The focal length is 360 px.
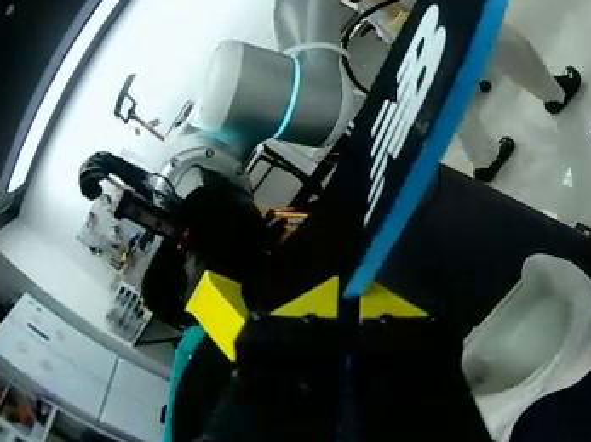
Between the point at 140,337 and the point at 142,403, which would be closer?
the point at 142,403

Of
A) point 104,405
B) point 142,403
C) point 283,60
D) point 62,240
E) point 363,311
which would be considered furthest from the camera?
point 62,240

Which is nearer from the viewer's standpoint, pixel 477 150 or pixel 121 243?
pixel 477 150

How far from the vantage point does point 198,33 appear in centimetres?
282.3

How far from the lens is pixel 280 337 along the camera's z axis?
0.275 ft

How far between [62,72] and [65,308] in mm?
2327

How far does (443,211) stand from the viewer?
0.520m

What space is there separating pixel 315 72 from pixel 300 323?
34.8 cm

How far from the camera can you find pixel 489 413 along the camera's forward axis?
0.693 ft

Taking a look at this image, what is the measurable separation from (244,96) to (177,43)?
3.055 meters

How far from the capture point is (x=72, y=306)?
338.9 centimetres

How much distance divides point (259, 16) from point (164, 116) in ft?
4.140

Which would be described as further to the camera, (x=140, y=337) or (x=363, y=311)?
(x=140, y=337)

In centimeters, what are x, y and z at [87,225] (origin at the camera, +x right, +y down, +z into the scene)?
(-229.7, 15.2, 350.2)

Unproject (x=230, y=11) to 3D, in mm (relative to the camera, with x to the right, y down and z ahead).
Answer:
(-636, -1824, 2768)

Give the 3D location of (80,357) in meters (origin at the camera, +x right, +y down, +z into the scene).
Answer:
(-2.137, 1.447, 2.917)

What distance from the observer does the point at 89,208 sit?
343.7cm

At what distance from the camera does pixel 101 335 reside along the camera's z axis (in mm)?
3284

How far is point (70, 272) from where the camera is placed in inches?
141.97

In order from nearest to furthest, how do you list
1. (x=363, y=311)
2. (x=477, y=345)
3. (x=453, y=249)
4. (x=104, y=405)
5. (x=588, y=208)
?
(x=363, y=311) < (x=477, y=345) < (x=453, y=249) < (x=588, y=208) < (x=104, y=405)

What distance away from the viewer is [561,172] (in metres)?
1.127

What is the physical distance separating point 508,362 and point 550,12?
2.365 metres

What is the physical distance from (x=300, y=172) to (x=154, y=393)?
2.756 m
